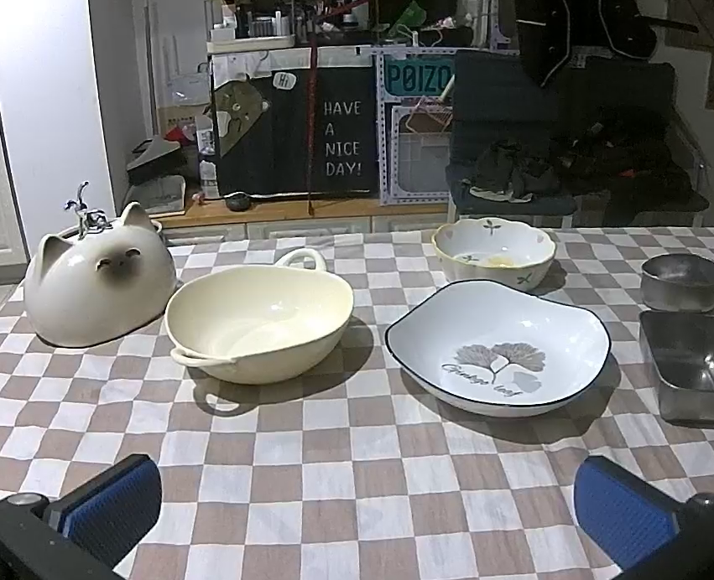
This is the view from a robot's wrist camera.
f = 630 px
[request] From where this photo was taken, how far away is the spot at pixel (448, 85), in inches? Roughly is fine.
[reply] About 86 inches
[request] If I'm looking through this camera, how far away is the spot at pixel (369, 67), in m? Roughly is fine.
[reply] About 2.20 meters
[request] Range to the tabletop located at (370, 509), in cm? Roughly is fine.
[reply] About 43 centimeters
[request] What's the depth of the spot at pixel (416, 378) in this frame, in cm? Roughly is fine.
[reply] About 53 centimeters
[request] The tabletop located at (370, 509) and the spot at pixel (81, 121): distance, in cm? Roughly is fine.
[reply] About 213 centimeters
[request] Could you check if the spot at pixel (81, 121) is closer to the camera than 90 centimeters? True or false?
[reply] False
